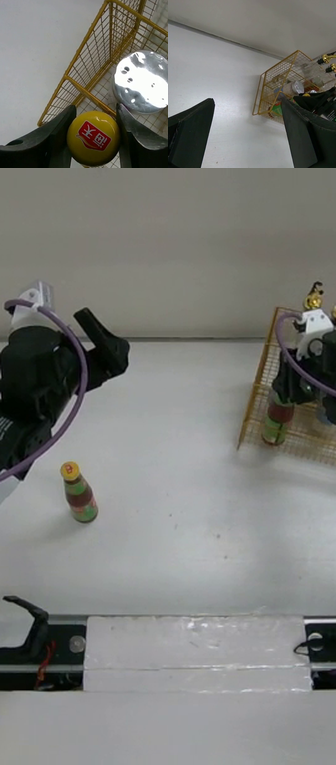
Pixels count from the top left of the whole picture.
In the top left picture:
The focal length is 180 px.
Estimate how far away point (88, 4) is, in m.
0.378
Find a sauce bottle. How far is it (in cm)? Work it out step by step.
Pixel: (93, 137)
Endpoints: (89, 111), (97, 166)
Span in pixels = √((97 − 89)² + (166 − 111)²) = 56 px
True span ≈ 3.1 cm
Distance = focal length × true span ÷ span in pixels = 180 × 3.1 ÷ 56 = 10.0 cm
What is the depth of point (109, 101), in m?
0.331
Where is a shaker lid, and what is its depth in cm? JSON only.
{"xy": [144, 81], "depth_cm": 15.2}
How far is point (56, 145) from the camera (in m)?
0.083
